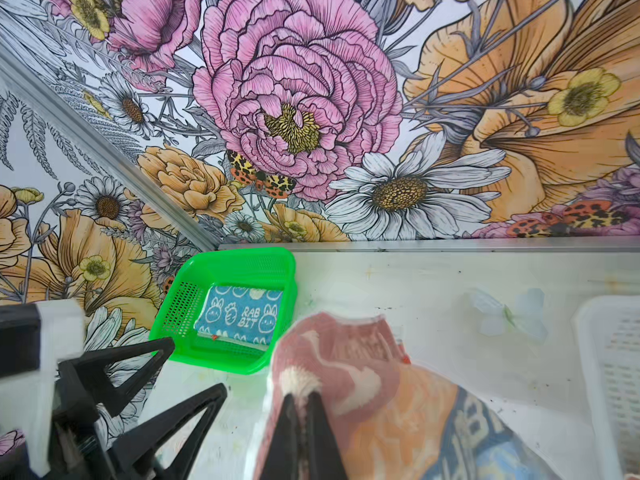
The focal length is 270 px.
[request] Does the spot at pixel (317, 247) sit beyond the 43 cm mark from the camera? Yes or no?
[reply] Yes
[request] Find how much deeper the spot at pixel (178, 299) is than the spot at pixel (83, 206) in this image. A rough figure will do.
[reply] Estimated 11 cm.
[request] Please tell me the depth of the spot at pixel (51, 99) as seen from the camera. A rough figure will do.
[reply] 54 cm, roughly.
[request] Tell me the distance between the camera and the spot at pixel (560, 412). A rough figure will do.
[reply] Roughly 38 cm.
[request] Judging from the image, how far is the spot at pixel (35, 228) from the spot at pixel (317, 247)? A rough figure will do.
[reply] roughly 61 cm
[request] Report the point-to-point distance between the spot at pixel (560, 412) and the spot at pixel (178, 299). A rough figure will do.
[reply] Best guess: 78 cm.
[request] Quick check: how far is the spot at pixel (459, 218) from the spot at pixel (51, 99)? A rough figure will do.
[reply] Approximately 86 cm.
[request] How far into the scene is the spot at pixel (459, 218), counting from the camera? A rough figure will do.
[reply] I'd say 55 cm.
